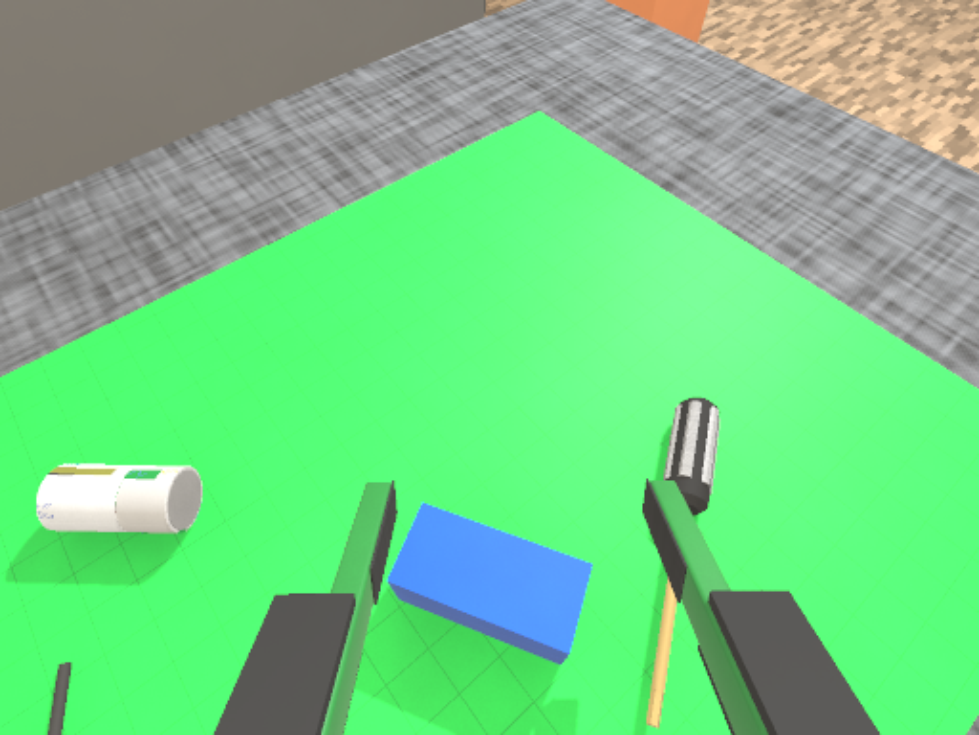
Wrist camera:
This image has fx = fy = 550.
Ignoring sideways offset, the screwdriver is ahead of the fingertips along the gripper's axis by 0.034 m.
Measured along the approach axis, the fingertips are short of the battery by 0.027 m.
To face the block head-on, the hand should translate 0.009 m left and 0.033 m down.
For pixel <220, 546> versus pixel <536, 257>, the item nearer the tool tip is pixel <220, 546>.
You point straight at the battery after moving 0.149 m left and 0.021 m down.
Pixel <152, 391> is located 0.195 m from the end effector's fingertips.
